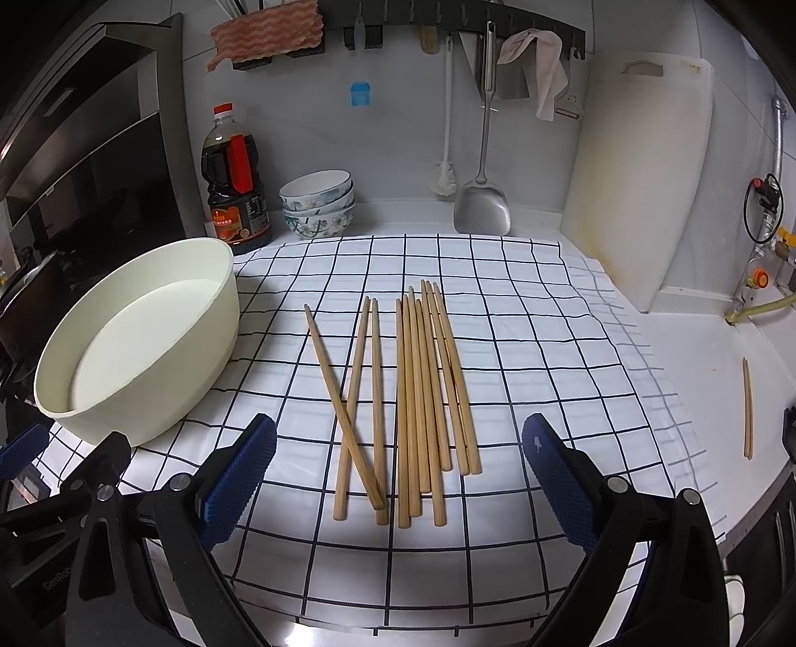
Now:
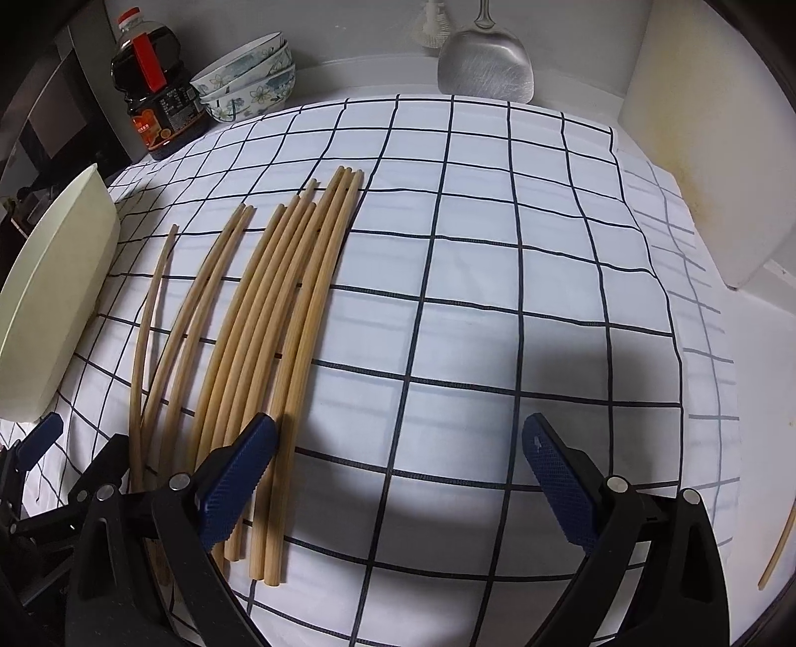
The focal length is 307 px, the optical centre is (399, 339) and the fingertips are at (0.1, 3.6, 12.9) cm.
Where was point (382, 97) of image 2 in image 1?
[427, 235]
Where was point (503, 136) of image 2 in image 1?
[502, 259]
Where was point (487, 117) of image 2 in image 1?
[491, 248]
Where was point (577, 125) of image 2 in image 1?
[539, 245]
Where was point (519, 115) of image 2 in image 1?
[507, 244]
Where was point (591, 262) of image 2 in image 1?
[561, 316]
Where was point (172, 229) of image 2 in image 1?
[305, 307]
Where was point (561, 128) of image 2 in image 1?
[531, 249]
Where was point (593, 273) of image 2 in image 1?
[563, 321]
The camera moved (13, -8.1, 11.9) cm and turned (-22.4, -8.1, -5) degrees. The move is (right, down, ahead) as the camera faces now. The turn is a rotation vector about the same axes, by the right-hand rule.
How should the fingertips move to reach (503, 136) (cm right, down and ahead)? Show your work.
In image 1: (502, 259)
Lens distortion: too large to triangulate
Estimated depth ≈ 19.0 cm
Right of the camera ≈ 8.1 cm
Down from the camera ≈ -15.9 cm
From the fingertips = (right, down, depth) - fingertips = (8.1, -15.9, 19.0) - (0.1, 3.6, 12.9) = (8.0, -19.5, 6.1) cm
If I closed now, would that point be between the fingertips? no
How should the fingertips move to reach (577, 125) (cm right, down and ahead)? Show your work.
In image 1: (539, 245)
Lens distortion: too large to triangulate
Estimated depth ≈ 17.7 cm
Right of the camera ≈ 15.0 cm
Down from the camera ≈ -18.0 cm
From the fingertips = (right, down, depth) - fingertips = (15.0, -18.0, 17.7) - (0.1, 3.6, 12.9) = (14.9, -21.6, 4.8) cm
If I closed now, would that point be between the fingertips? no
